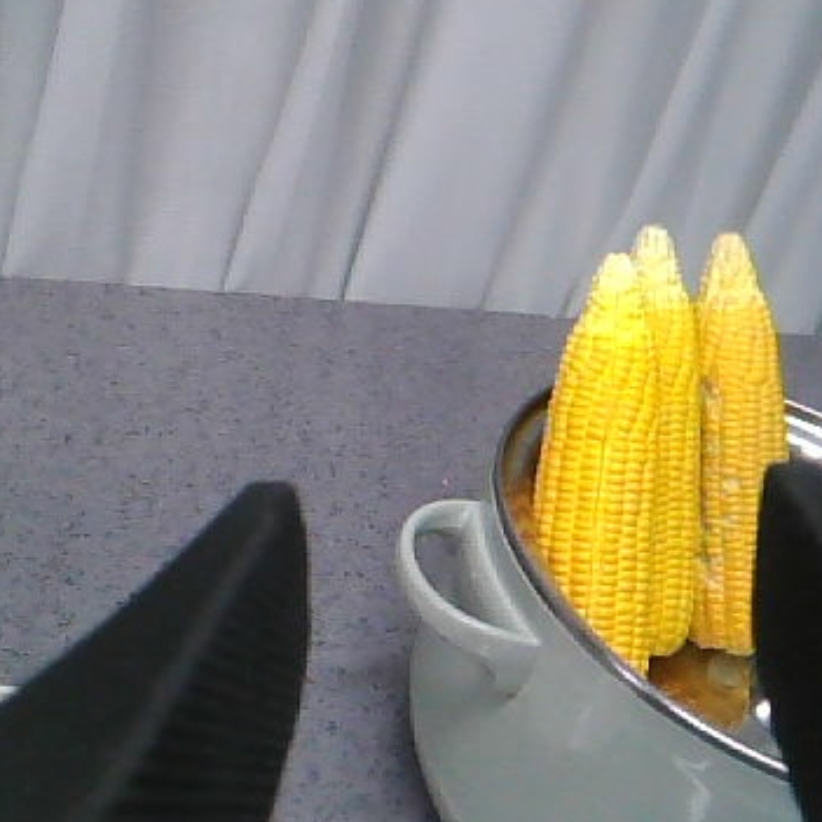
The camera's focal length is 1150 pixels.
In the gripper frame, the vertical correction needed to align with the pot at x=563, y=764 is 21.6 cm down.
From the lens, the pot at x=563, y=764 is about 37.5 cm away.
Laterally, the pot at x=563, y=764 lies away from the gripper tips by 1.5 cm to the right.
